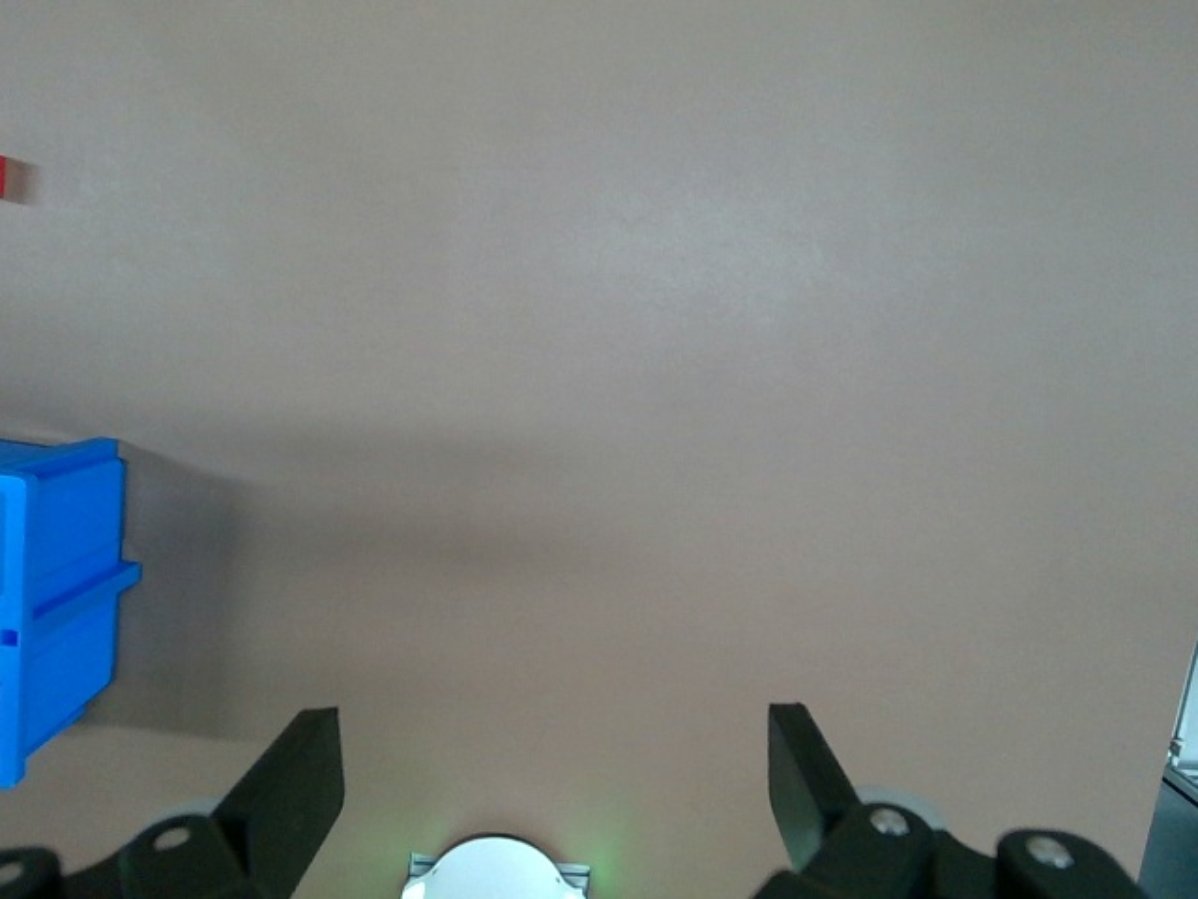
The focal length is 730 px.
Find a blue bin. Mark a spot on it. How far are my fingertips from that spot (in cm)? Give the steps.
Where the fingertips would meet: pixel (555, 716), depth ≈ 16.4 cm
Blue bin: pixel (64, 572), depth ≈ 59.0 cm
Ahead = object depth − fingertip depth = 59.0 − 16.4 = 42.6 cm
Right of the fingertips ≈ -43.2 cm
Down from the fingertips ≈ 3.9 cm
Straight-line distance = √(ahead² + right² + down²) = √(42.6² + (-43.2)² + 3.9²) = 60.8 cm
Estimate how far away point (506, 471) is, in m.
0.671
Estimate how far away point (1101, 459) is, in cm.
67.9
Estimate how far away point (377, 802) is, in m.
0.728
